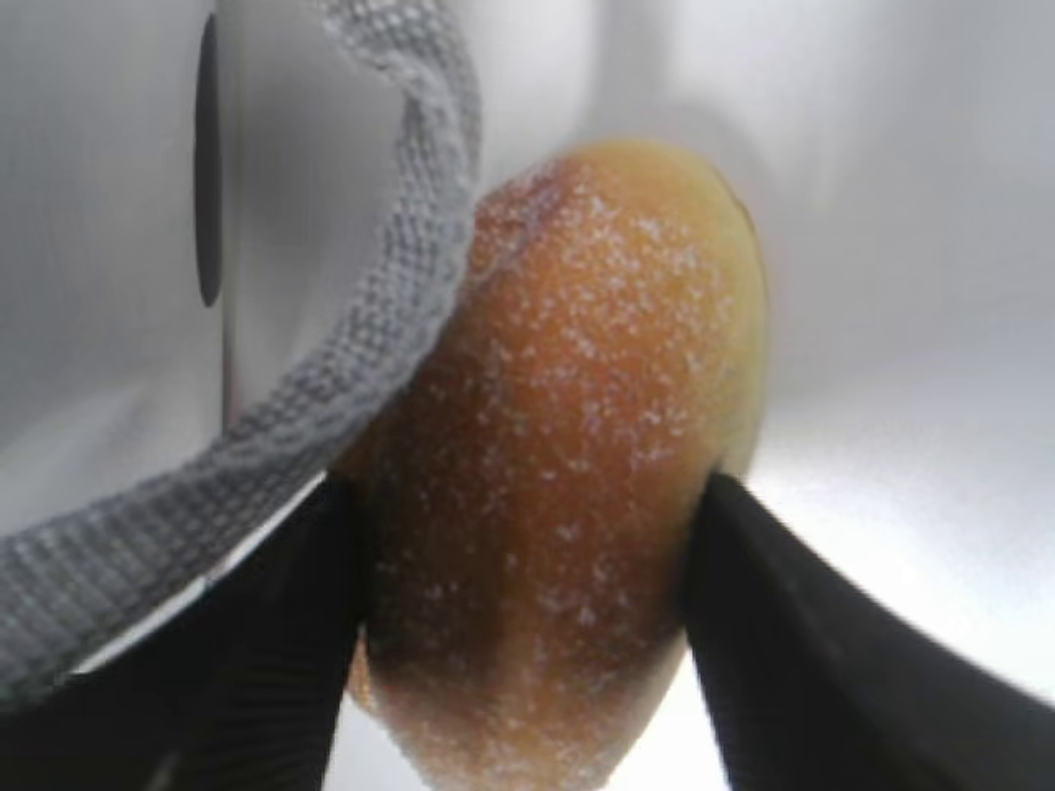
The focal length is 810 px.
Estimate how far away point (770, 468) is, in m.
0.147
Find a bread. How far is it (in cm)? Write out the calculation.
Pixel: (561, 411)
Endpoints: (388, 414), (690, 514)
Size in the image = sqrt((690 - 388)^2 + (514 - 414)^2) = 318 px
Physical size ≈ 4.2 cm
Depth = focal length * physical size / size in the image = 810 * 4.2 / 318 = 10.7 cm
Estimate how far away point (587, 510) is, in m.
0.100
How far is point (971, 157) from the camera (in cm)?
12.4
